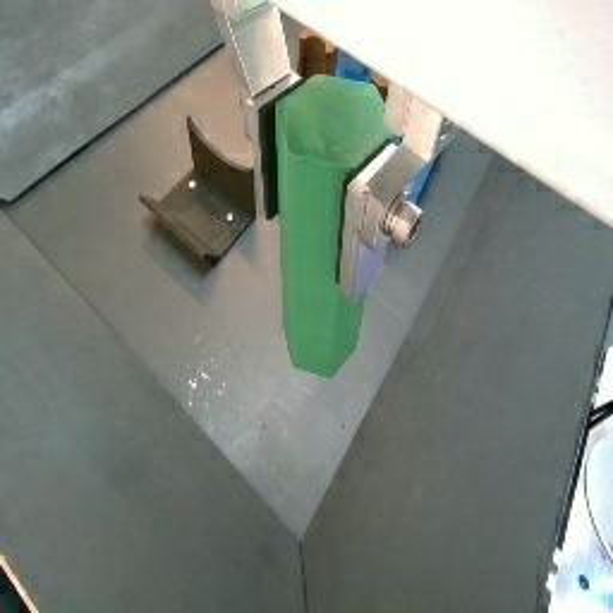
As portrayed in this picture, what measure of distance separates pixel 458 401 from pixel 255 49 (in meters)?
0.323

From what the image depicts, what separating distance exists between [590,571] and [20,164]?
80.1 centimetres

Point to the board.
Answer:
(427, 168)

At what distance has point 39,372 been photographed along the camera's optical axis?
0.344 metres

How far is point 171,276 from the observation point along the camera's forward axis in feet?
1.636

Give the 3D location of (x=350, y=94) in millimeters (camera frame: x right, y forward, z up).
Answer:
(18, 130, 56)

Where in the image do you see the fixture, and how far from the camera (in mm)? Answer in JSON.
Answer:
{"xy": [207, 211], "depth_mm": 538}

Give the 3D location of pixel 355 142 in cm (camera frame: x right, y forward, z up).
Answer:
(1.8, 11.9, 3.9)

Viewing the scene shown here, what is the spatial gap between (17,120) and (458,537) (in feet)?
2.171

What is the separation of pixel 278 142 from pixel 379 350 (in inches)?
14.75

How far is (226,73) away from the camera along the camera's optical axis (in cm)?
68.2

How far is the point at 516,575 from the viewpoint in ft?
0.794

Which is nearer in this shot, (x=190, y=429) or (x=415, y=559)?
(x=415, y=559)

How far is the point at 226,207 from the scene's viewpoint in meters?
0.544

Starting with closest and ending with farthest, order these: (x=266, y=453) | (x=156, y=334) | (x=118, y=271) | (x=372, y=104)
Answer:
(x=372, y=104)
(x=266, y=453)
(x=156, y=334)
(x=118, y=271)

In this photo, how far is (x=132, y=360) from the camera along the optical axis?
429mm

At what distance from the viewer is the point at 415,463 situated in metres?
0.347

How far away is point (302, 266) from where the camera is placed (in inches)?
5.57

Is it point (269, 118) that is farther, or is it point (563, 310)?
point (563, 310)
